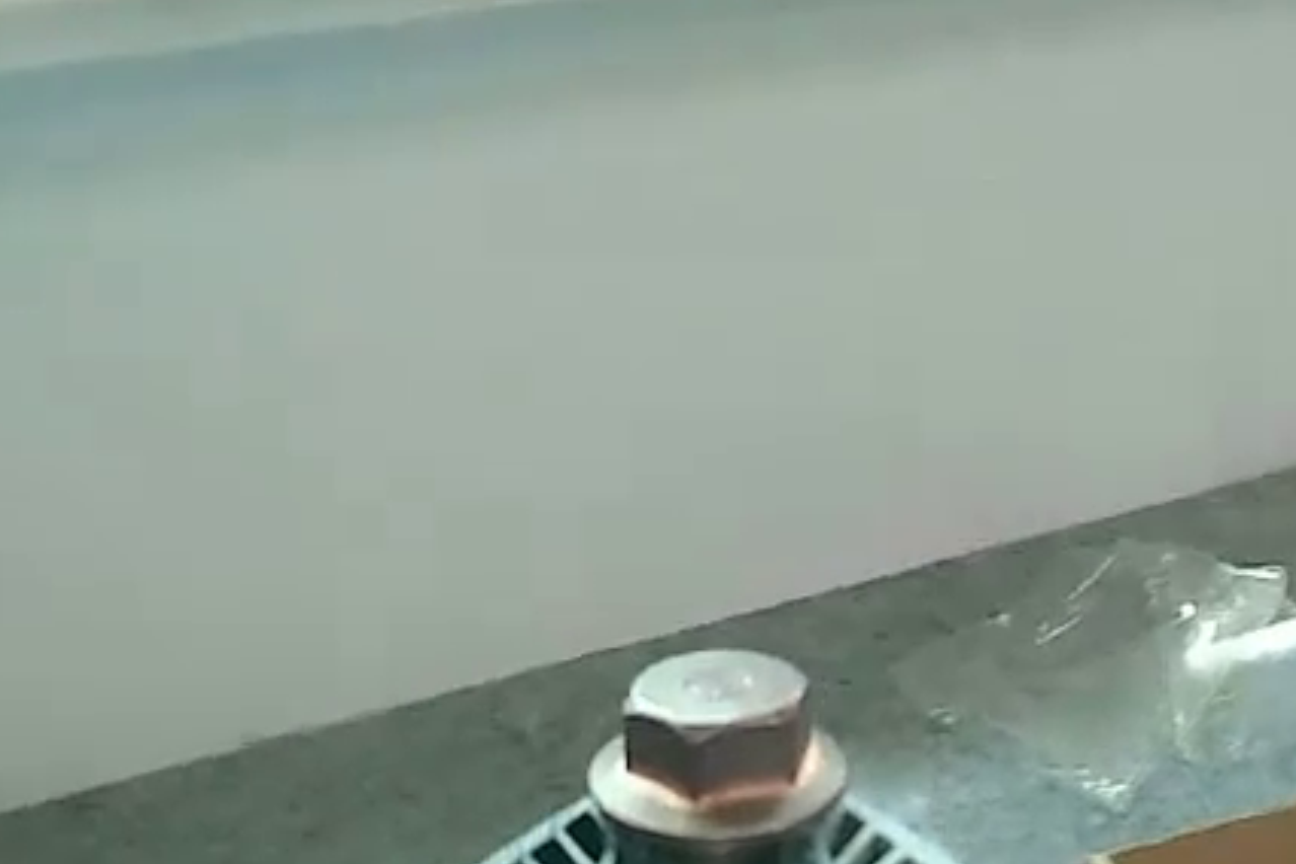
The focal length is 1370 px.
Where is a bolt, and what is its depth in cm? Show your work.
Position in the image: (716, 719)
Edge pixels: (622, 730), (810, 730)
Size in pixels = 810 - 622 = 188 px
Physical size ≈ 1.7 cm
Distance = focal length * physical size / size in pixels = 1370 * 1.7 / 188 = 12.4 cm
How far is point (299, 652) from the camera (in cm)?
48.3
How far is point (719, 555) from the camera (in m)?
0.530
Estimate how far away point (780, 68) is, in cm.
44.9
